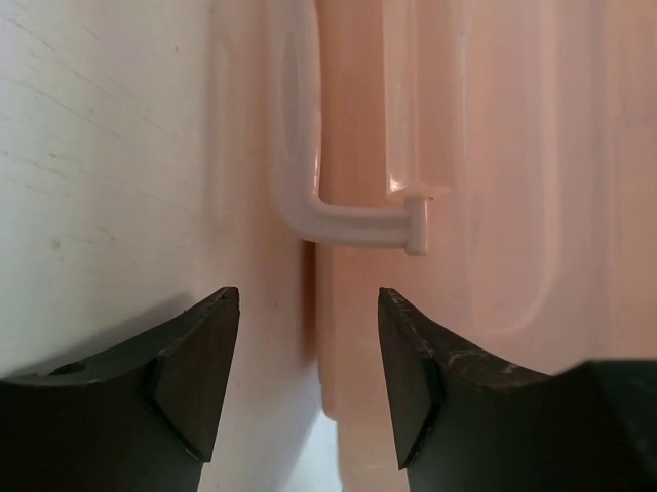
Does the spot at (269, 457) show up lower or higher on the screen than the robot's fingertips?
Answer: The spot at (269, 457) is lower in the picture.
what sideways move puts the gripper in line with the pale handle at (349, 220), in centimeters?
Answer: 1.5 cm to the right, approximately.
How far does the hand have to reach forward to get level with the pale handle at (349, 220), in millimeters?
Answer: The pale handle at (349, 220) is 14 mm ahead.
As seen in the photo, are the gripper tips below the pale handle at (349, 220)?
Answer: Yes.
